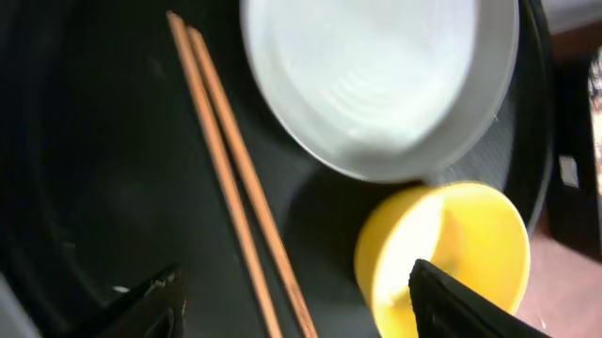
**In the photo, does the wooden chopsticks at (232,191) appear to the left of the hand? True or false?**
true

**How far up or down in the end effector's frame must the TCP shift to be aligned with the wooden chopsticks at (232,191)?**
down: 2.0 cm

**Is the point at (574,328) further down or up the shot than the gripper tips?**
down

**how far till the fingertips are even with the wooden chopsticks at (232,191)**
approx. 8.8 cm

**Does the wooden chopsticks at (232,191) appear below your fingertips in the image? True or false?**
false

